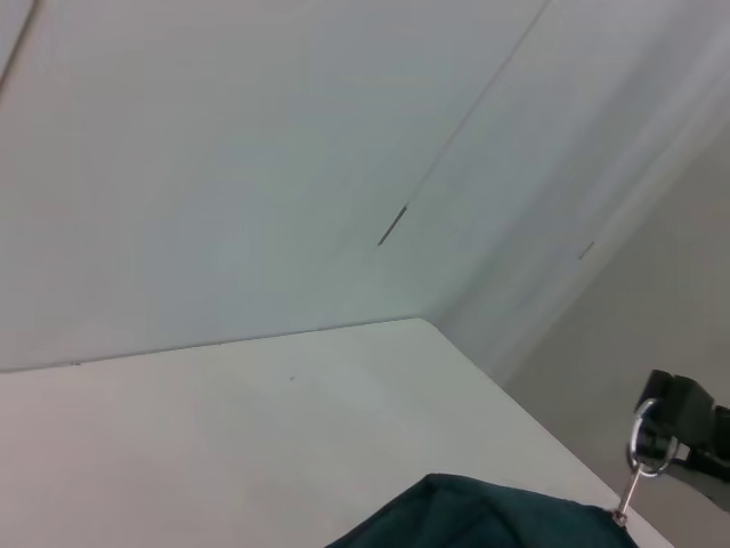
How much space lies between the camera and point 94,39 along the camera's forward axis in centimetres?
28.2

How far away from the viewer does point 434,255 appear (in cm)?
72.6

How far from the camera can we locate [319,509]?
1.490ft

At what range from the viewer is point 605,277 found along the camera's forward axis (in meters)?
1.59

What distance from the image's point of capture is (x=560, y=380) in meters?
1.66

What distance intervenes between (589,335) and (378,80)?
4.337ft

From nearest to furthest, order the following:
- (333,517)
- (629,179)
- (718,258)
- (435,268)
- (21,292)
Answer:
1. (21,292)
2. (333,517)
3. (435,268)
4. (629,179)
5. (718,258)

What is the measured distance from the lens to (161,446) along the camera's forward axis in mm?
413

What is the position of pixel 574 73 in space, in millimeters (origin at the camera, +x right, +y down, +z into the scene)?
(199, -188, 645)

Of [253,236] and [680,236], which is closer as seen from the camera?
[253,236]

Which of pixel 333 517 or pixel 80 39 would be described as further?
pixel 333 517

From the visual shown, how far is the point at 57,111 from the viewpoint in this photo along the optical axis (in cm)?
29.4

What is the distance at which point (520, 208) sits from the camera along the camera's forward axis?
32.21 inches

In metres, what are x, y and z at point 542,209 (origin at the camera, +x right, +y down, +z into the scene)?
(0.234, -0.086, 0.884)

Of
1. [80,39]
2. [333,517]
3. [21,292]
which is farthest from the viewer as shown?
[333,517]

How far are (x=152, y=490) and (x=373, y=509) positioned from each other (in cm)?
16.7

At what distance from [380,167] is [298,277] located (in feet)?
0.36

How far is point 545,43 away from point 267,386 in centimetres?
34.8

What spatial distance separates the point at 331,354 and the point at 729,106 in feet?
3.43

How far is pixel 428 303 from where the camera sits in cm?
82.2

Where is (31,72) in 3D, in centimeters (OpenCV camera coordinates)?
(-12.7, -8.0, 27.4)

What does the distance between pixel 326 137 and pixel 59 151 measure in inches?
6.87

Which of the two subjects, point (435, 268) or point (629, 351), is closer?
point (435, 268)
